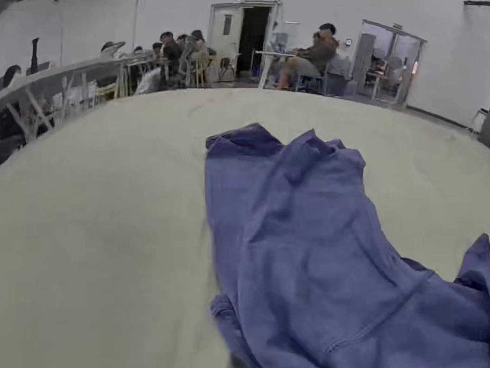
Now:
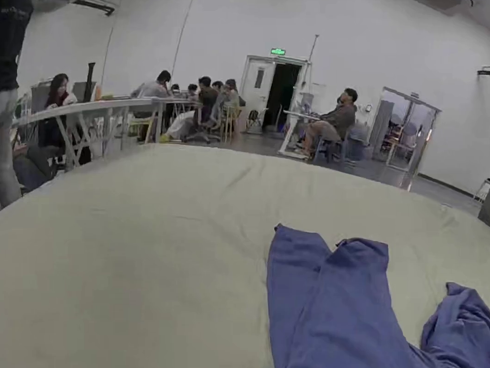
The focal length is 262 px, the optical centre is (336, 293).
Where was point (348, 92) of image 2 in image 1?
[325, 27]
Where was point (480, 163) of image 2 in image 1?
[472, 94]
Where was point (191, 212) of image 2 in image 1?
[137, 146]
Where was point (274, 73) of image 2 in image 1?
[242, 18]
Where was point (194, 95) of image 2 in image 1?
[159, 52]
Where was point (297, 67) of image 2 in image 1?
[266, 9]
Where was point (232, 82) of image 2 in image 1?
[198, 33]
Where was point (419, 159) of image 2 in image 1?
[407, 92]
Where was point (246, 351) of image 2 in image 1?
[178, 298]
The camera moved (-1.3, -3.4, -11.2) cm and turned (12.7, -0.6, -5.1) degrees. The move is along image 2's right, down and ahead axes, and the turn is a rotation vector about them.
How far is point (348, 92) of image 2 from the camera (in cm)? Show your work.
Match in image 1: (325, 27)
Lens distortion: too large to triangulate
Depth by eye ≈ 335.5 cm
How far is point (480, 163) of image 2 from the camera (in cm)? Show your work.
Match in image 1: (472, 94)
Lens distortion: too large to triangulate
Depth by eye ≈ 660.5 cm
